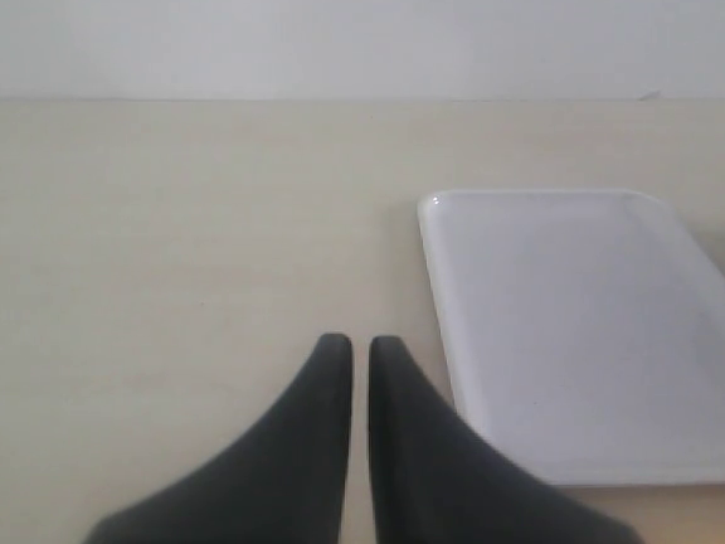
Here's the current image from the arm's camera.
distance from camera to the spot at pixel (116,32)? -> Approx. 0.591 m.
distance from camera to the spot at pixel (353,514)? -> Approx. 0.291 m.
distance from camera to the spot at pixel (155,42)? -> Approx. 0.600 m.
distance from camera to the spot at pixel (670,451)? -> Approx. 0.319 m.
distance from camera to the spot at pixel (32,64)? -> Approx. 0.609 m.
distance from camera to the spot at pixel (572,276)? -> Approx. 0.426 m.
